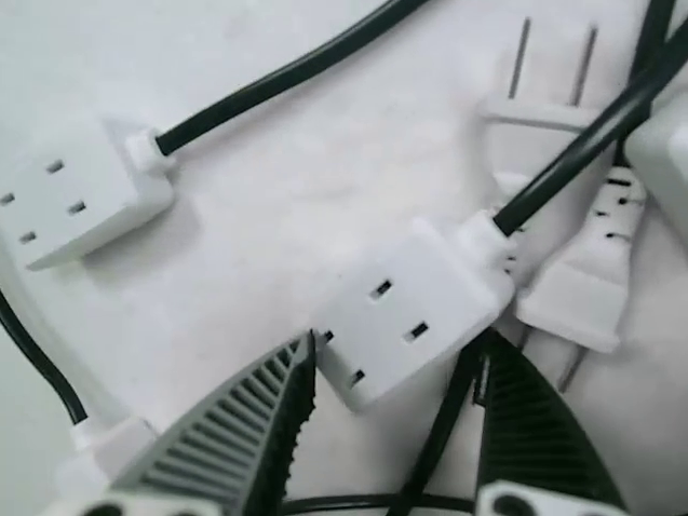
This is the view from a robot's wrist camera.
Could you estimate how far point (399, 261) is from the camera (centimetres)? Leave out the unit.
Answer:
10.9
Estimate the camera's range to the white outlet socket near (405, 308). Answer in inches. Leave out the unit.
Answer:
4.4
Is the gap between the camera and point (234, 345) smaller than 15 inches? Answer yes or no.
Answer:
Yes.
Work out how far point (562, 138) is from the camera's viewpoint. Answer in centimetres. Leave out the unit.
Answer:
10.2
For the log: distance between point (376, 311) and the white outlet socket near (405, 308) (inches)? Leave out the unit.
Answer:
0.3
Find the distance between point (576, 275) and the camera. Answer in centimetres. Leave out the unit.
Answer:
10.9
